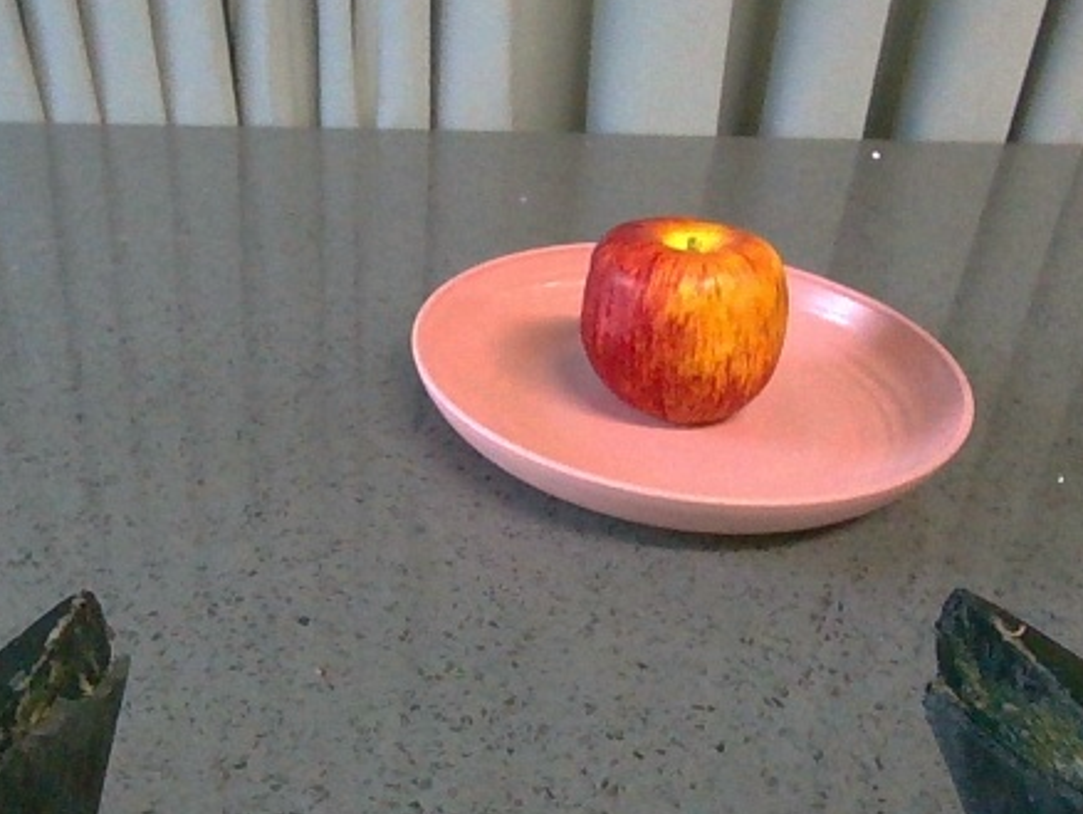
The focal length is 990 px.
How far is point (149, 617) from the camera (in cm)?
26.8
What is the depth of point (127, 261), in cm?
49.2
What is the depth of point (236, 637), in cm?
26.2
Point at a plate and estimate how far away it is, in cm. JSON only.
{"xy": [866, 407], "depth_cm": 35.8}
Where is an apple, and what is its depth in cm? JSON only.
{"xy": [683, 295], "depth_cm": 31.7}
